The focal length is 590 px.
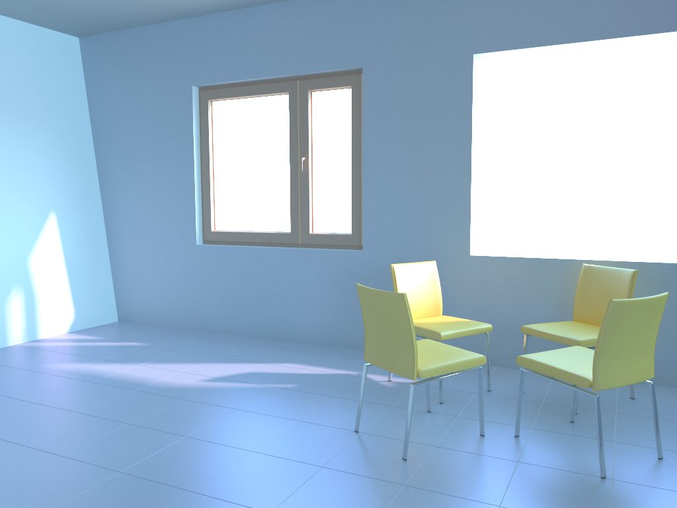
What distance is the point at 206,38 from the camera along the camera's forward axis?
455cm

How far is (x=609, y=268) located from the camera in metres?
3.25

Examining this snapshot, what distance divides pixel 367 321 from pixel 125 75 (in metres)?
3.50

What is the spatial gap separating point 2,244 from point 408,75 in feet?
10.5

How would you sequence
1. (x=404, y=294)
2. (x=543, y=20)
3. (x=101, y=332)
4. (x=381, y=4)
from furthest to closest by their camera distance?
(x=101, y=332)
(x=381, y=4)
(x=543, y=20)
(x=404, y=294)

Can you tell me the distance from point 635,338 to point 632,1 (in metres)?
2.03

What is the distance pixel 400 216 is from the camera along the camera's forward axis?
157 inches

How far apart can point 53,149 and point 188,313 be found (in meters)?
1.74

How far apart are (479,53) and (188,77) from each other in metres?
2.31

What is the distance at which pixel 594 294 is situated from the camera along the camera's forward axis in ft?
10.8

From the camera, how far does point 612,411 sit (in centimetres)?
298

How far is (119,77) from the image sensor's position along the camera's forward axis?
4979mm

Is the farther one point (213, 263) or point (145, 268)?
point (145, 268)

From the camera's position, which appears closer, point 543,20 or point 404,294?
point 404,294

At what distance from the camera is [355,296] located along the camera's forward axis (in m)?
4.18

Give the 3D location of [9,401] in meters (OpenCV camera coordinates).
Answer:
(-1.78, 0.80, 3.17)

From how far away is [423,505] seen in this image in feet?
6.80

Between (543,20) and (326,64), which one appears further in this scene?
(326,64)

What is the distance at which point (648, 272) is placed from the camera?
3.35 metres

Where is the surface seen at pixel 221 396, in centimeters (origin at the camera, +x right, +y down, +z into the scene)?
(-64, 79, 323)

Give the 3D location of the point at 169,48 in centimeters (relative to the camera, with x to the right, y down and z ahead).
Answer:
(-136, -165, 472)

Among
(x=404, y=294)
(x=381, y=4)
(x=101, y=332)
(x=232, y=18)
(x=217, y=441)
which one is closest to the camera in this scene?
(x=404, y=294)

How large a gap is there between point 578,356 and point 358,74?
2.43m
